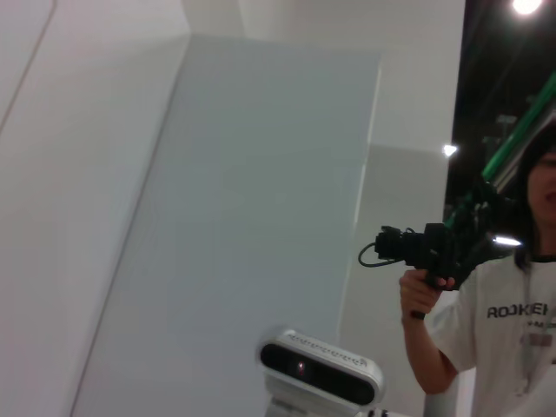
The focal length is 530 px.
Between the surface at (374,313) and the surface at (40,274), the one that comes first in depth is the surface at (40,274).
Between the surface at (204,64) and the surface at (21,217), the one that comes first in depth is the surface at (21,217).
Between the surface at (64,248) and the surface at (405,381), the one that comes first in depth is the surface at (64,248).
In camera coordinates, the surface at (430,249) has a depth of 961 mm.
